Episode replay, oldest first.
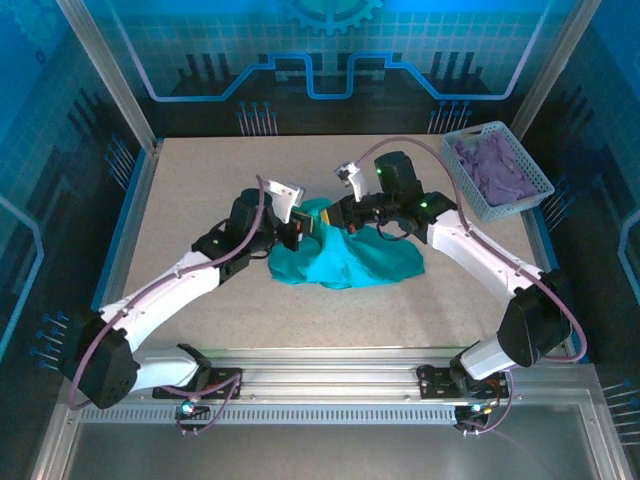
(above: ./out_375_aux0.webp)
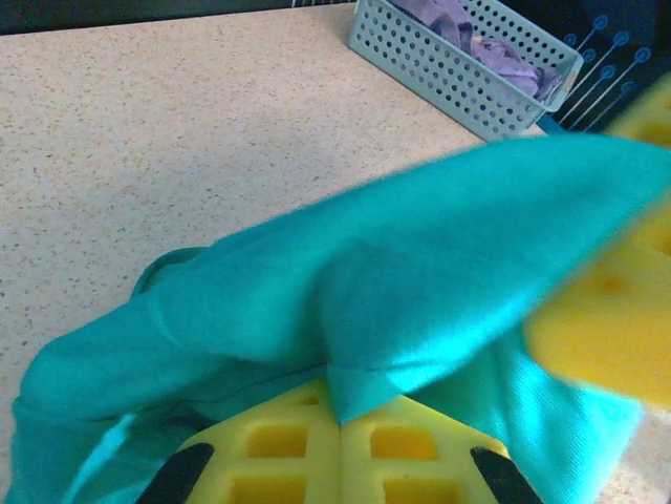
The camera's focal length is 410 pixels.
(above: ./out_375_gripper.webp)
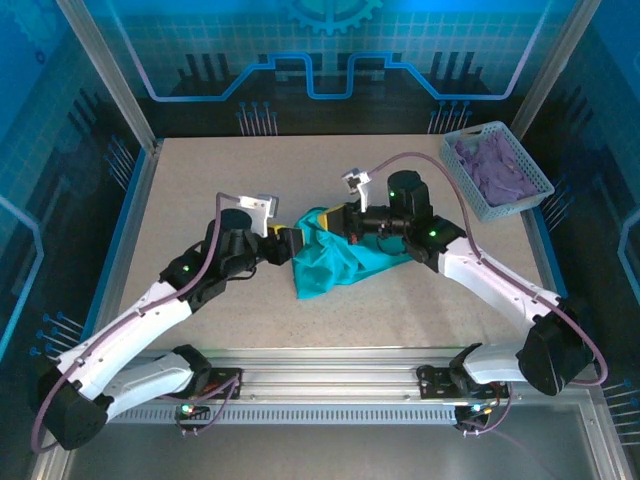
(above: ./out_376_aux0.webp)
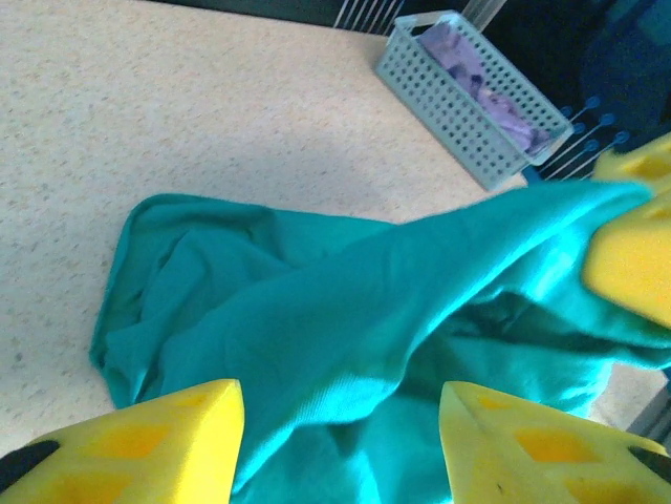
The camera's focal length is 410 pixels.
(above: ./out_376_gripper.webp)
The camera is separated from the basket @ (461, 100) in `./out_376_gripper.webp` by 57.2 centimetres.
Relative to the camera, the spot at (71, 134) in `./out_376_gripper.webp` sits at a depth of 36.5 centimetres.
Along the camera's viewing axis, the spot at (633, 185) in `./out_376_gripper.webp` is 9.1 centimetres out.
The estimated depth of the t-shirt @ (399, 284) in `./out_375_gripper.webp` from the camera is 7.3 centimetres.
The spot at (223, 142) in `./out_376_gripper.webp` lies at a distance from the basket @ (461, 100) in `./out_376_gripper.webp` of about 34.0 centimetres.
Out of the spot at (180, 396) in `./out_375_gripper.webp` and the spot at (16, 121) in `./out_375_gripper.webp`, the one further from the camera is the spot at (16, 121) in `./out_375_gripper.webp`.
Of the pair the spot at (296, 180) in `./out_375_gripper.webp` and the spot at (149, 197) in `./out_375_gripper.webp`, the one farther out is the spot at (296, 180) in `./out_375_gripper.webp`.
